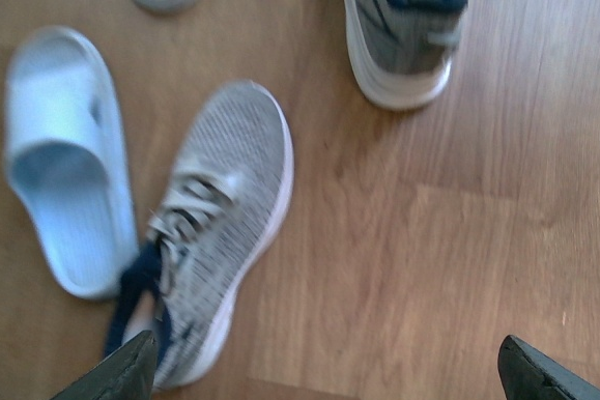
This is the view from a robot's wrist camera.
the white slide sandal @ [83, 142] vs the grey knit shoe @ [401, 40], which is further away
the white slide sandal

